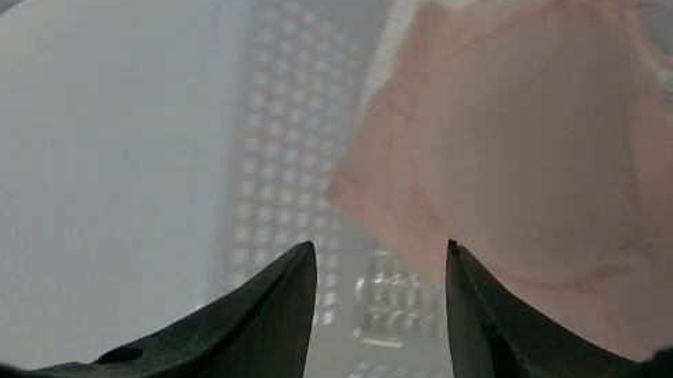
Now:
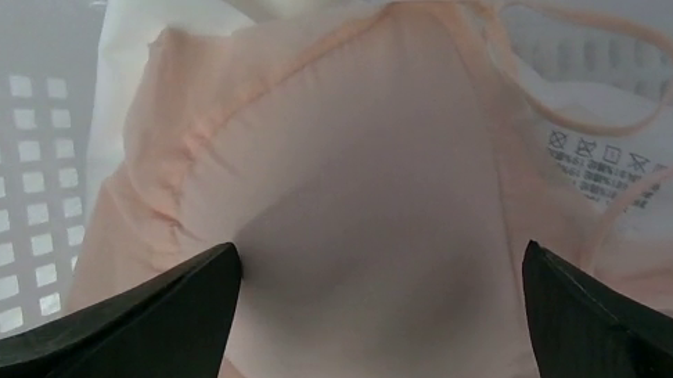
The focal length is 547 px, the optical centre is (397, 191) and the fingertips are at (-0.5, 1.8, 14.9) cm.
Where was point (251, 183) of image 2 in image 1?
[461, 97]
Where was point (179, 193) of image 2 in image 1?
[415, 99]
